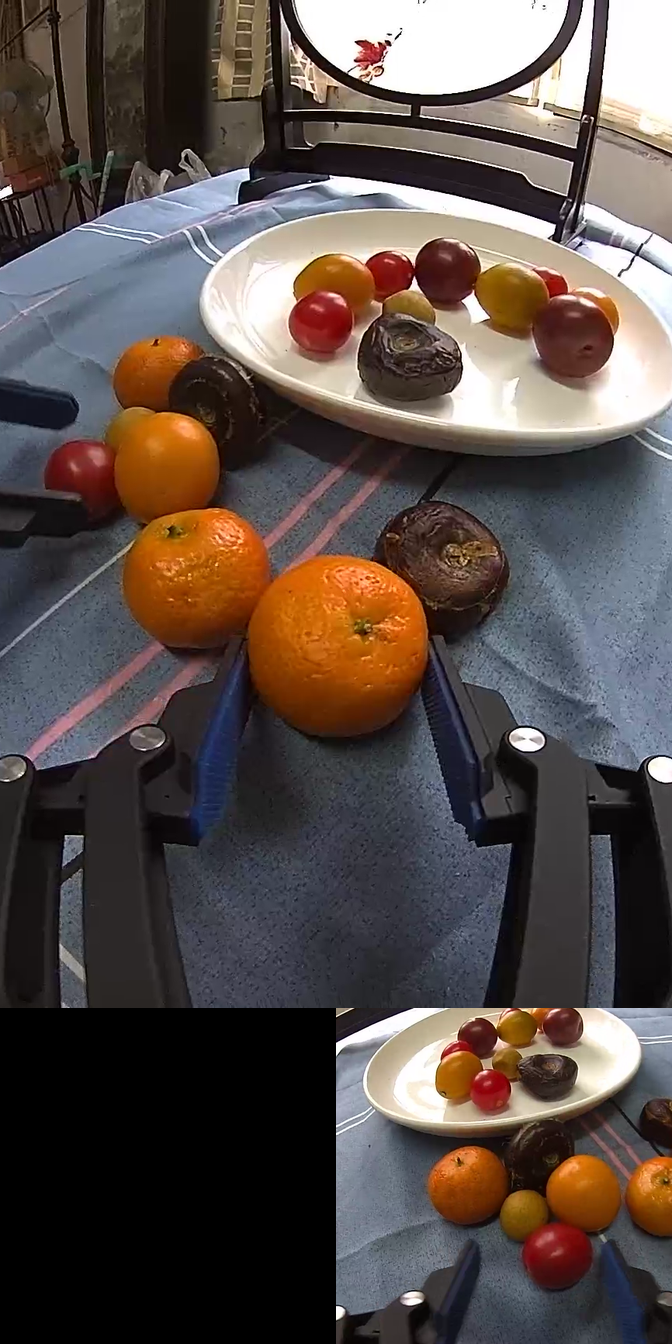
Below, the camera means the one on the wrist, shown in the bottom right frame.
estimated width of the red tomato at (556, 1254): 3.1 centimeters
